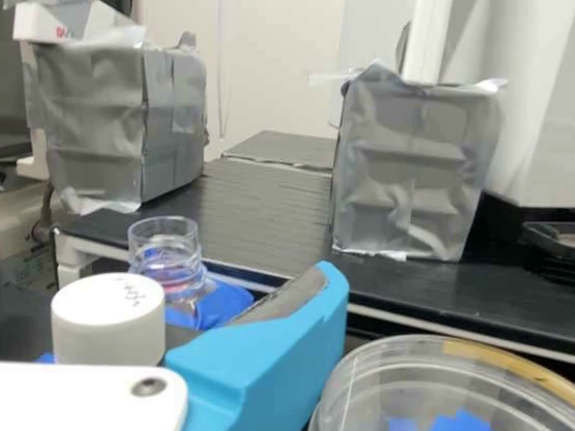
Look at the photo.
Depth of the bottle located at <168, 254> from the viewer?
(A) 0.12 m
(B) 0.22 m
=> (B) 0.22 m
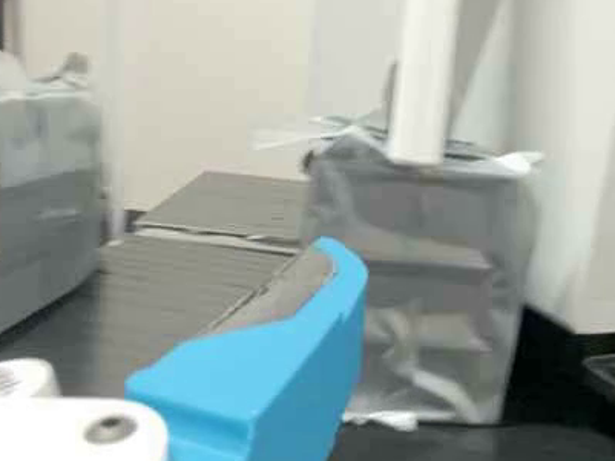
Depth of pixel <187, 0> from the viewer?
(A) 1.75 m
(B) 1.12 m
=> (B) 1.12 m
